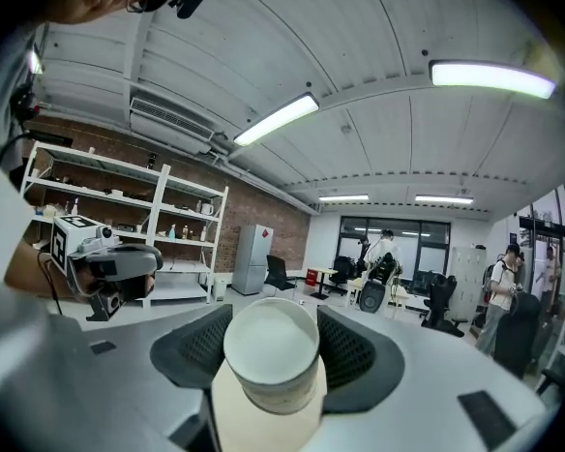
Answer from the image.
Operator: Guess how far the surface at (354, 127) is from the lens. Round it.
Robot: 1.7 metres
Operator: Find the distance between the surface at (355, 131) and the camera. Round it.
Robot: 1.7 metres
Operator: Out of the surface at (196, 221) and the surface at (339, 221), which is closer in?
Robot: The surface at (196, 221)
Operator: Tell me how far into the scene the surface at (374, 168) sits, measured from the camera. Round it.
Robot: 2.5 metres
